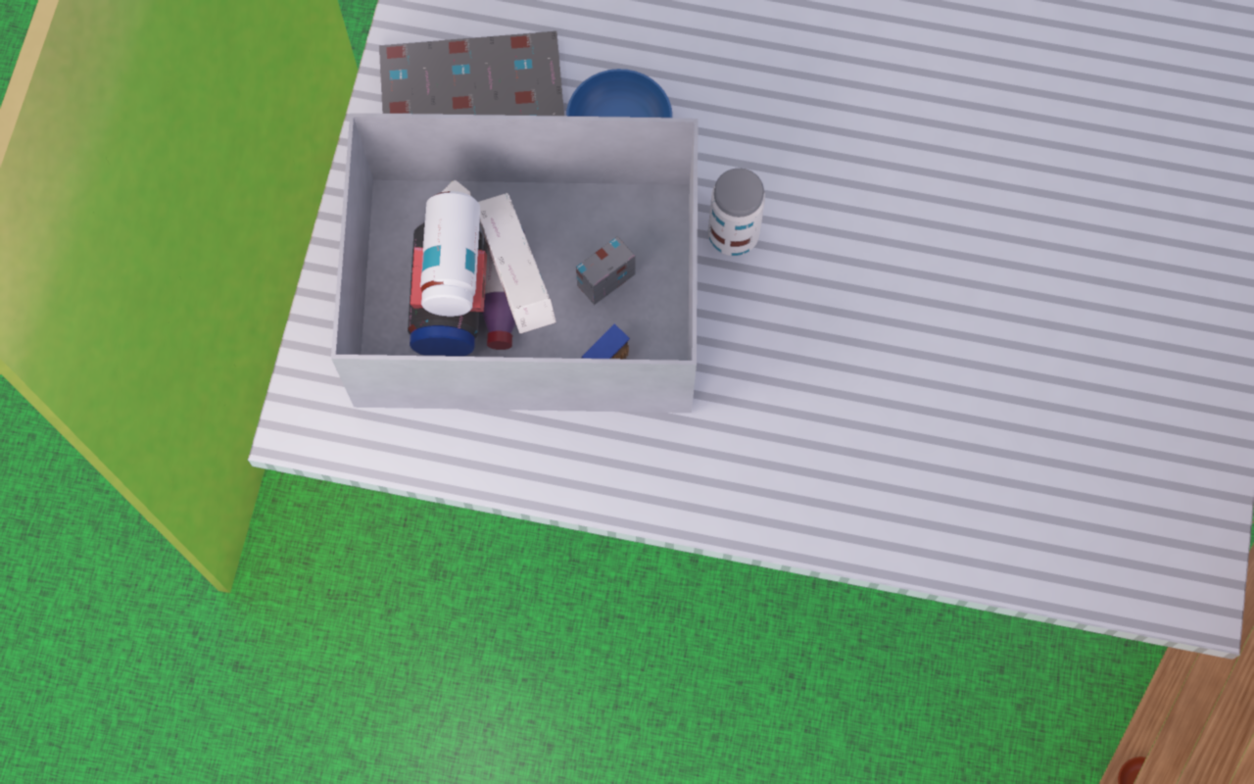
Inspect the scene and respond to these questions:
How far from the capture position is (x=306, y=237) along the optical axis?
2977 mm

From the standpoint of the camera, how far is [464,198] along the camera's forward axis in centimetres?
203.1

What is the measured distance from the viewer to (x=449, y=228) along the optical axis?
201.3 cm

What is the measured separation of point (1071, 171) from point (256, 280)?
1.239 meters

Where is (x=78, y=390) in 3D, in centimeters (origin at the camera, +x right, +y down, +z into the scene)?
(-64.4, -0.2, 209.6)

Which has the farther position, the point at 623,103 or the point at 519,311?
the point at 623,103

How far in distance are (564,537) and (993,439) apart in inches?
40.42

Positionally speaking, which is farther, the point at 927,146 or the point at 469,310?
the point at 927,146

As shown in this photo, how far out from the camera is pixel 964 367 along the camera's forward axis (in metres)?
2.130

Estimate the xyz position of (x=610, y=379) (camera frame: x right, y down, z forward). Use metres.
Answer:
(-0.018, -0.014, 2.004)

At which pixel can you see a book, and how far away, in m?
(473, 76), 2.245 m

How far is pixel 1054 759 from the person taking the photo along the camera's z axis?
2.839m

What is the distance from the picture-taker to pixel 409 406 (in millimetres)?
2107

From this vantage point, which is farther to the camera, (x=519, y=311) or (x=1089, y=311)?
(x=1089, y=311)

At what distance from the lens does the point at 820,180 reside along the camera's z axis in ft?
7.250

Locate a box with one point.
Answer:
(515, 264)

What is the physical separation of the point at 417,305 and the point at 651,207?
1.087ft

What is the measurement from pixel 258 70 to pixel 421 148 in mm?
534

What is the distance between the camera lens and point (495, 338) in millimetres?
2099
